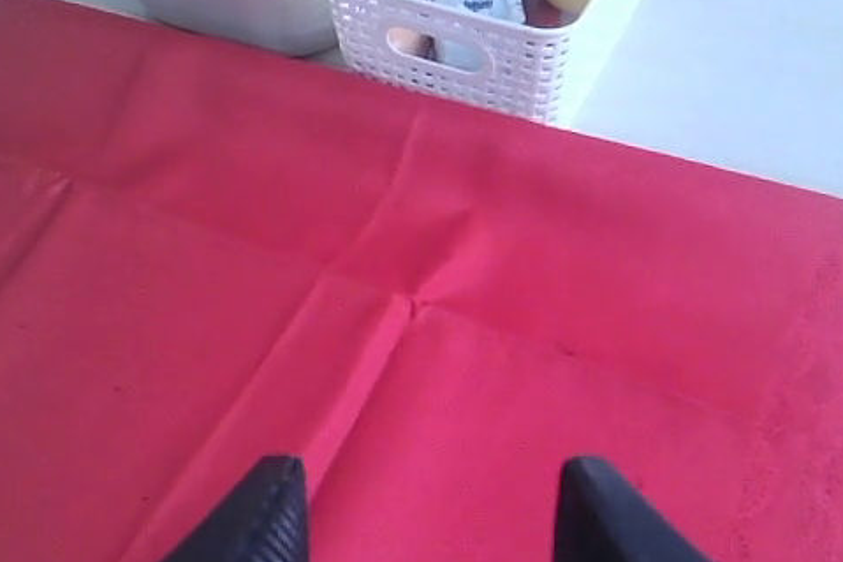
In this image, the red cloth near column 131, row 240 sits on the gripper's left.
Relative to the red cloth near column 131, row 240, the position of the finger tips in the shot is lower.
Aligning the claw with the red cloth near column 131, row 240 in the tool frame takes 5.8 inches to the left and 2.5 inches down.
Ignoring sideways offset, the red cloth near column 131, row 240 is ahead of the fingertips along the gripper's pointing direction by 12.6 inches.
